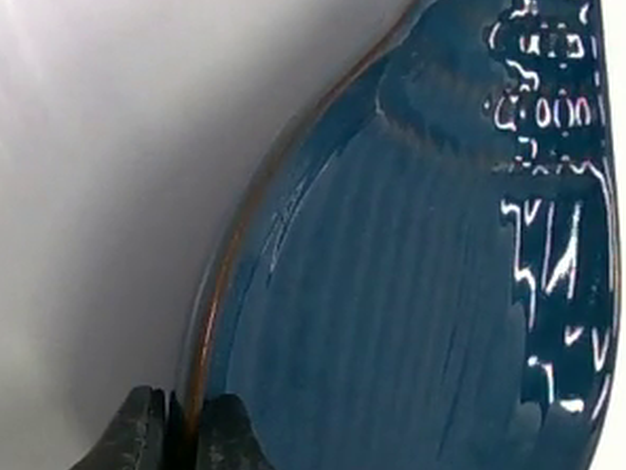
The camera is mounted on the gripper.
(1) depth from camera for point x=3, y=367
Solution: 14.3cm
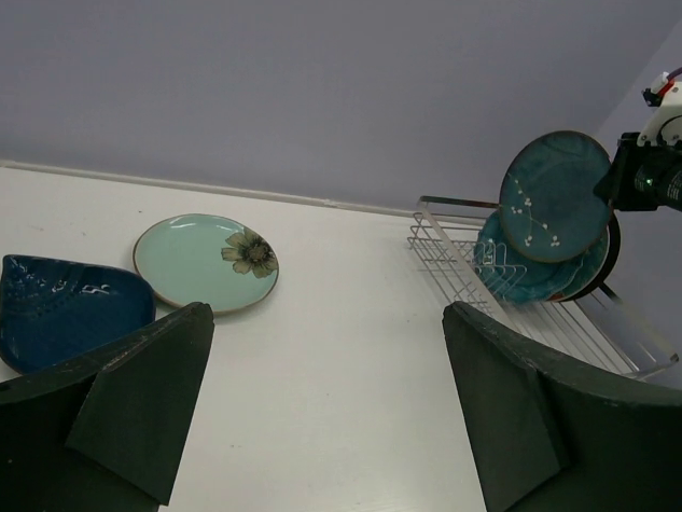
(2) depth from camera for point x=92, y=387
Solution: 7.9cm
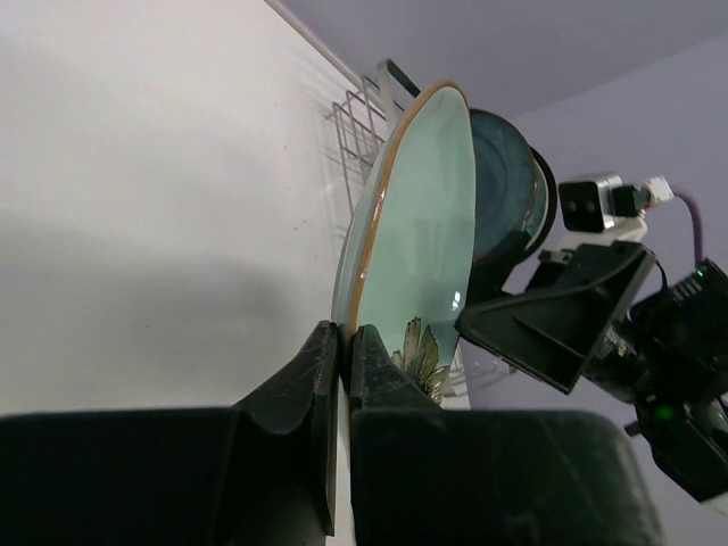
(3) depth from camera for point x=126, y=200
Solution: 30.5cm
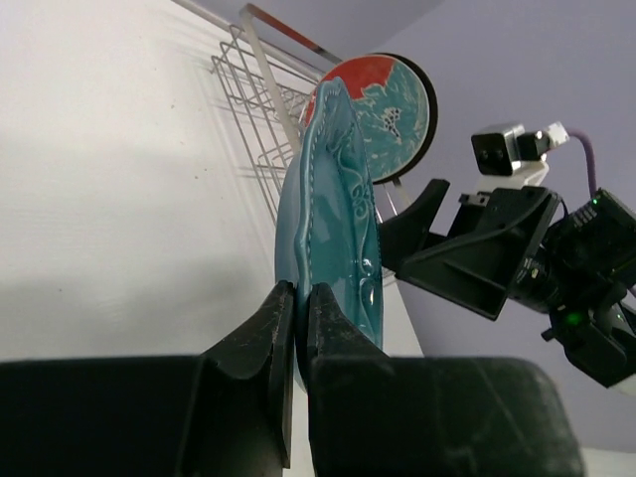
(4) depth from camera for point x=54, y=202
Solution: 31.0cm
